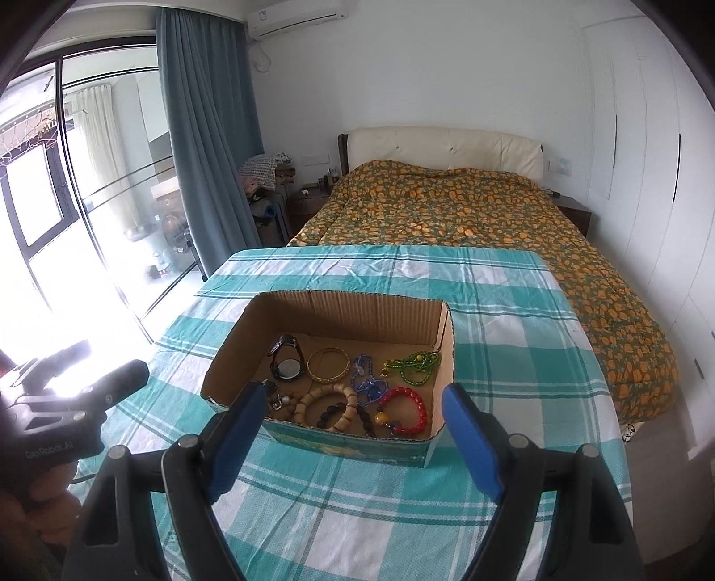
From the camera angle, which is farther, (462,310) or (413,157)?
(413,157)

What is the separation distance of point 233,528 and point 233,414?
26.8 cm

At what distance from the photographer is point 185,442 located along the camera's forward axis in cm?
7.5

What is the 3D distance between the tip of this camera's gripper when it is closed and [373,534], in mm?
221

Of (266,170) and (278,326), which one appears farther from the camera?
(266,170)

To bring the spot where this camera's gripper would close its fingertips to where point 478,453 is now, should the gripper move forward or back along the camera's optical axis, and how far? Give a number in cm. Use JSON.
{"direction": "back", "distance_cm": 4.6}

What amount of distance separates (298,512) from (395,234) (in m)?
1.336

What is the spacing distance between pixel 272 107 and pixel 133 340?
229.4 cm

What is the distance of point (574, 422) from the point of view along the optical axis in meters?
0.260

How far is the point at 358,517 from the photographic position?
9.25 inches

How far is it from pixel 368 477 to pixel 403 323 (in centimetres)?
21.9

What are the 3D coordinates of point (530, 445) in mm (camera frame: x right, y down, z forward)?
(63, 48, 74)

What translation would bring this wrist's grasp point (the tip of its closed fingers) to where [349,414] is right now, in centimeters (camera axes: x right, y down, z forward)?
(-0.5, 9.0, 18.3)

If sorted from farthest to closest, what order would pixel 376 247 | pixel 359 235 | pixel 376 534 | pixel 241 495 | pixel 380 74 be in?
pixel 380 74, pixel 359 235, pixel 376 247, pixel 241 495, pixel 376 534

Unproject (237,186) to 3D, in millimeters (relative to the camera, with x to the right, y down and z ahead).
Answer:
(-822, -876, 1694)

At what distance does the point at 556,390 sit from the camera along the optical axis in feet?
1.003

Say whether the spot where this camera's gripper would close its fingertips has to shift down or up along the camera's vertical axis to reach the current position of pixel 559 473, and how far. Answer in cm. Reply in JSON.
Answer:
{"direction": "down", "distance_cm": 2.0}

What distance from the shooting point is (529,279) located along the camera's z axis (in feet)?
1.672

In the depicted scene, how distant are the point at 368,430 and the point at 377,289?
0.981 ft

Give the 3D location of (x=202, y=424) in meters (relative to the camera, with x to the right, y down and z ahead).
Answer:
(-0.226, 0.174, 0.342)

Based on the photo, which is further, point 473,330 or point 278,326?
point 278,326

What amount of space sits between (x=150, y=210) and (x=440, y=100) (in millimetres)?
2927

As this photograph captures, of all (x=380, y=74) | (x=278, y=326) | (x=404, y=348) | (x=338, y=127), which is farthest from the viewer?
(x=338, y=127)

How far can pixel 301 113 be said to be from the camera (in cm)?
197.1

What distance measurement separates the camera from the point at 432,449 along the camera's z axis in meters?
0.248

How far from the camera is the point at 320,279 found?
23.59 inches

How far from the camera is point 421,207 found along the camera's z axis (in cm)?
164.7
